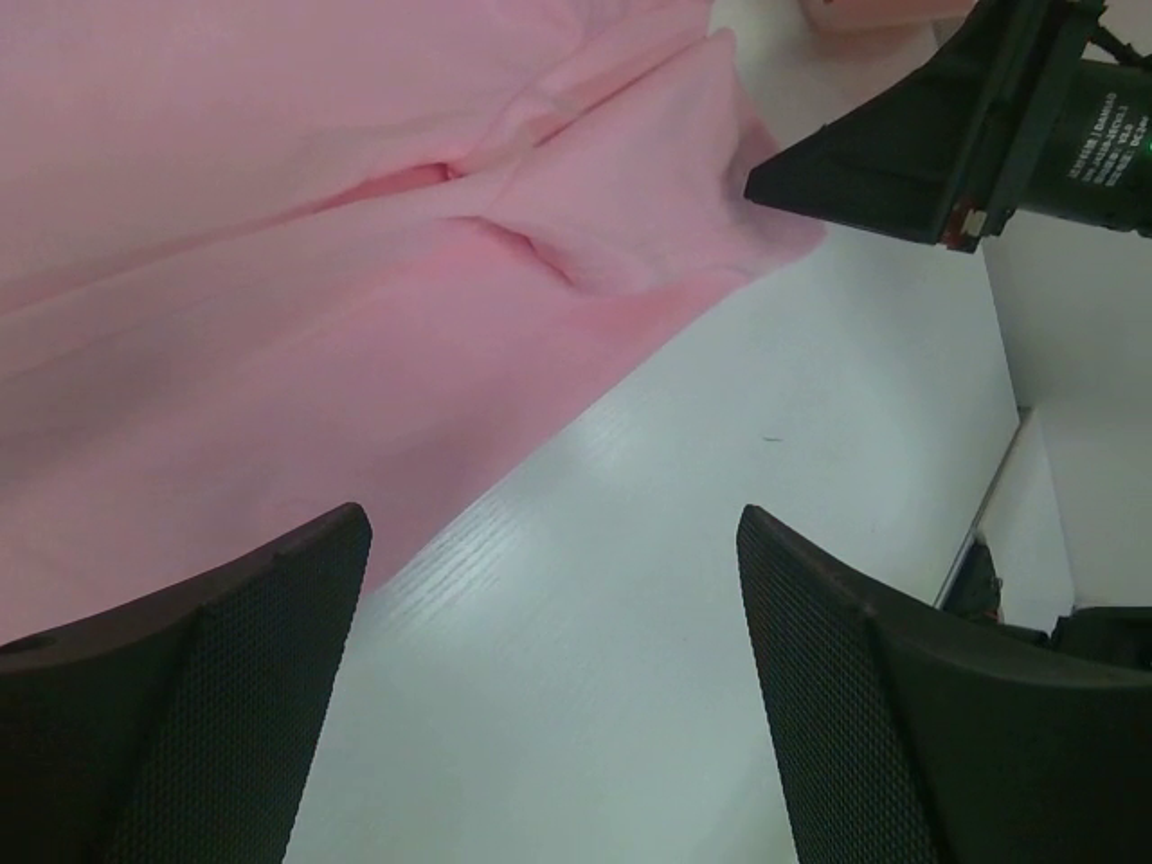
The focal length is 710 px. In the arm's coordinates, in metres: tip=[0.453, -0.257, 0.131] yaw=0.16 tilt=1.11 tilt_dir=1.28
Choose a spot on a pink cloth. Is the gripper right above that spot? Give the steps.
Pink cloth: at (333, 251)
Where the gripper would land: (336, 502)
Gap right in the picture ≈ -0.005 m
Gap up in the picture ≈ 0.083 m
Picture right, in the arm's axes = (cos(yaw), sin(yaw)) = (cos(0.16), sin(0.16)) = (0.987, 0.159)
Picture up, in the arm's axes = (-sin(yaw), cos(yaw)) = (-0.159, 0.987)
Move = gap right * picture right + gap up * picture up = -0.005 * (0.987, 0.159) + 0.083 * (-0.159, 0.987) = (-0.018, 0.081) m
New position = tip + move = (0.453, -0.257) + (-0.018, 0.081) = (0.435, -0.176) m
Length of the move = sqrt((-0.018)^2 + 0.081^2) = 0.083 m
Lined up (within 0.02 m)? 0.083 >= 0.02, so no
